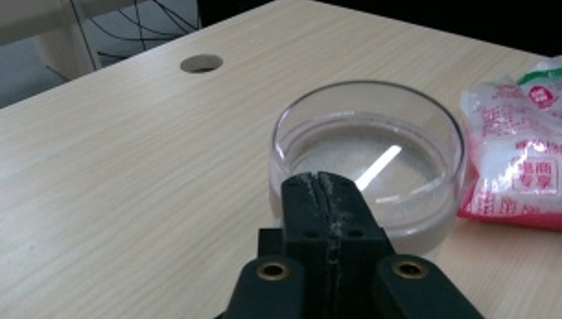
Comparing how far the surface at column 489, row 262 and the surface at column 402, row 207 are from the camera, the nearer is the surface at column 402, row 207.
Comparing how far the surface at column 393, row 120 and the surface at column 164, row 270 are from the camera, the nearer is the surface at column 393, row 120.
In camera coordinates, the surface at column 503, row 242 has a depth of 9.8 inches.
The estimated distance from the surface at column 172, row 260 to the surface at column 402, row 207 is 6.2 inches.
From the viewpoint of this photo, the surface at column 172, row 260 is 9.7 inches away.
The depth of the surface at column 515, row 294 is 8.7 inches.
The vector from the surface at column 164, row 270 to the surface at column 515, row 294 has a length of 8.0 inches.
